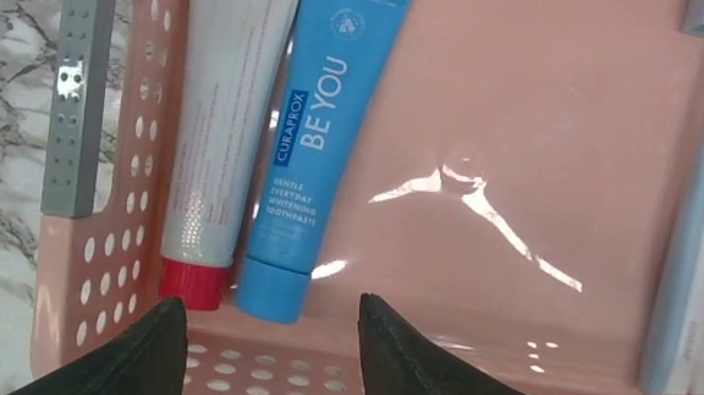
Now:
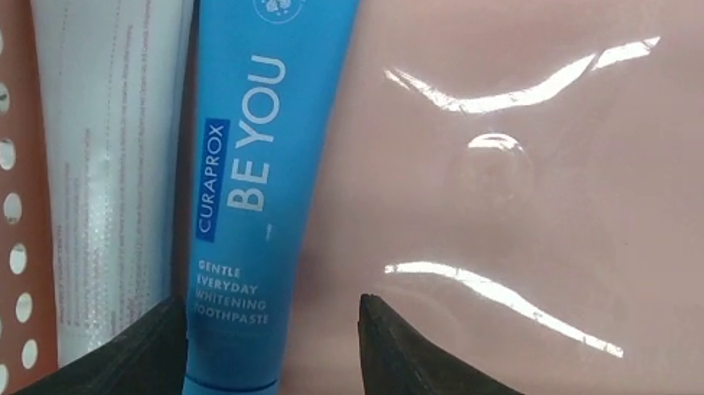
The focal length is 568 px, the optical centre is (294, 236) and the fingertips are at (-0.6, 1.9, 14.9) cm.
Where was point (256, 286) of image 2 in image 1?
[311, 197]
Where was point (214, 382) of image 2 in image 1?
[271, 261]
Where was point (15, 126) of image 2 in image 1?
[165, 75]
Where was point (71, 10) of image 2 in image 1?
[218, 11]
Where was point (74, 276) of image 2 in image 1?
[190, 176]
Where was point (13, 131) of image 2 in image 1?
[164, 79]
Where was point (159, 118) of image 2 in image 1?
[262, 85]
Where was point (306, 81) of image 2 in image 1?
[359, 76]
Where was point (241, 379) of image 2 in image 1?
[290, 262]
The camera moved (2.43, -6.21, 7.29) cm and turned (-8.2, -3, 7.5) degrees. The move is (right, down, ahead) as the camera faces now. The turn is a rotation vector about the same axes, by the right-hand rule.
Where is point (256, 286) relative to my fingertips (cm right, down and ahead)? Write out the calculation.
In image 1: (311, 197)
Lens distortion: small
With the camera's turn undone = (311, 197) rotated by (8.2, 3, -7.5) degrees = (331, 110)
Parallax in y = 110 - 286 = -176 px
Pixels from centre = 110 - 236 = -126 px
Depth = (focal length * move down - pixels from centre * move ahead) / parallax = (568 * (-6.21) - (-126) * 7.29) / (-176) = (-3527.28 - (-918.54)) / (-176) = -2608.74 / (-176) = 14.8 cm
Right of the camera = (x - centre x) * depth / focal length = (256 - 294) * 14.8 / 568 = -1.0 cm
Down from the camera = (y - centre y) * depth / focal length = (286 - 236) * 14.8 / 568 = 1.3 cm
Offset = (right, down, depth) - fingertips = (-1.0, 1.3, 14.8) - (-0.6, 1.9, 14.9) = (-0.4, -0.6, -0.1) cm
Between the fingers? yes
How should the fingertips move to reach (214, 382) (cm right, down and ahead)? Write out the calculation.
In image 1: (271, 261)
Lens distortion: small
With the camera's turn undone = (271, 261) rotated by (8.2, 3, -7.5) degrees = (299, 181)
Parallax in y = 181 - 382 = -201 px
Pixels from centre = 181 - 236 = -55 px
Depth = (focal length * move down - pixels from centre * move ahead) / parallax = (568 * (-6.21) - (-55) * 7.29) / (-201) = (-3527.28 - (-400.95)) / (-201) = -3126.33 / (-201) = 15.6 cm
Right of the camera = (x - centre x) * depth / focal length = (214 - 294) * 15.6 / 568 = -2.2 cm
Down from the camera = (y - centre y) * depth / focal length = (382 - 236) * 15.6 / 568 = 4.0 cm
Offset = (right, down, depth) - fingertips = (-2.2, 4.0, 15.6) - (-0.6, 1.9, 14.9) = (-1.6, 2.1, 0.7) cm
Between the fingers? no
